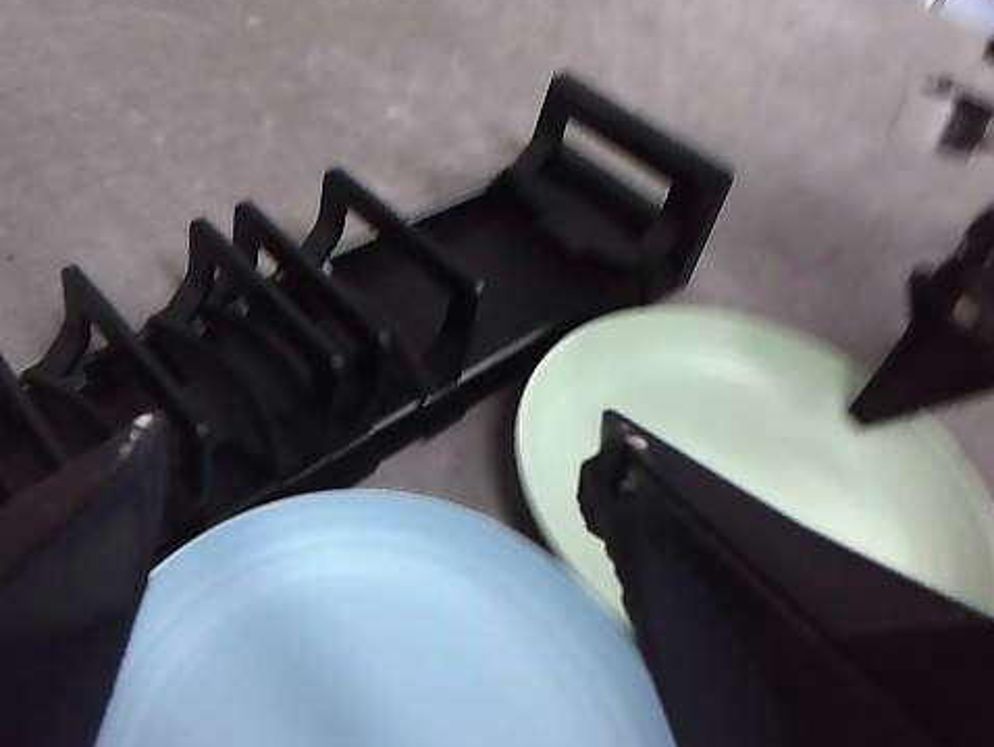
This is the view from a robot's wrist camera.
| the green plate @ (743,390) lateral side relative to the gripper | Right. |
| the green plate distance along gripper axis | 30.2 cm. |
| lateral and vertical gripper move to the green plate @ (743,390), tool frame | Right: 17.9 cm; down: 15.5 cm. |
